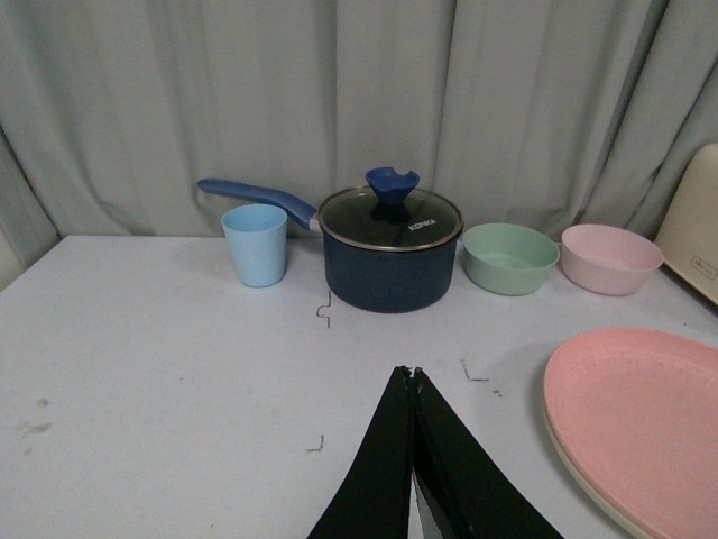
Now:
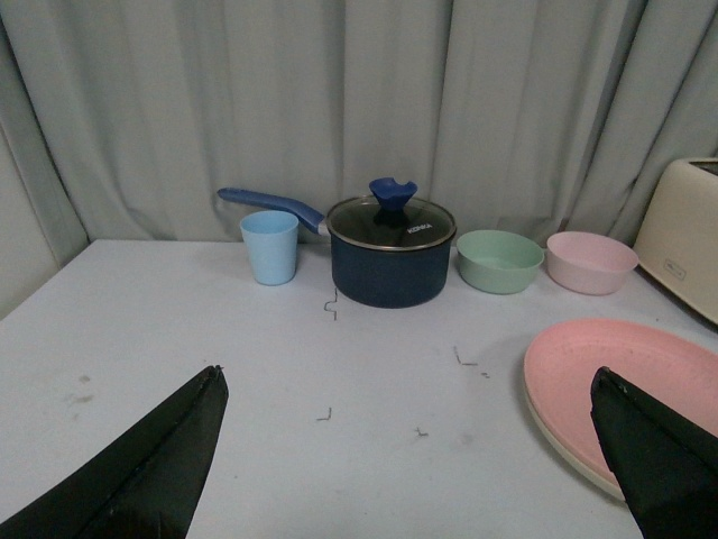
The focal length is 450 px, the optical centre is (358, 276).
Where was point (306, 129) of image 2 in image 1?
[295, 113]
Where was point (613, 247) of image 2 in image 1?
[634, 243]
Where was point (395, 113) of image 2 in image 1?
[394, 94]
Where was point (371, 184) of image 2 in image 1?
[368, 175]
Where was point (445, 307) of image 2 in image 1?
[451, 311]
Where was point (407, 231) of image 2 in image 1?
[409, 228]
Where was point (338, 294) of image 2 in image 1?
[332, 297]
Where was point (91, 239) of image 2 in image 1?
[61, 235]
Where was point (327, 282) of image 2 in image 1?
[319, 283]
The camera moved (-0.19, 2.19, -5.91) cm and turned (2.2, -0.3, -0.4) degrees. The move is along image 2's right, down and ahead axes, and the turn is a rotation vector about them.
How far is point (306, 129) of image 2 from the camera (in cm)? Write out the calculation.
Same point in image 1: (295, 113)
Lens distortion: small
With the camera's turn undone = (295, 113) rotated by (-2.2, 0.3, 0.4) degrees = (299, 132)
Disparity in x = 299 - 306 = -7 px, too small to triangulate
Depth by eye: about 60.4 cm
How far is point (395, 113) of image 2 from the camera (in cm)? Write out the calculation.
Same point in image 1: (394, 94)
Lens distortion: small
With the camera's turn undone = (394, 94) rotated by (-2.2, 0.3, 0.4) degrees = (397, 114)
Disparity in x = 397 - 395 = 2 px, too small to triangulate
Depth by eye: about 58.8 cm
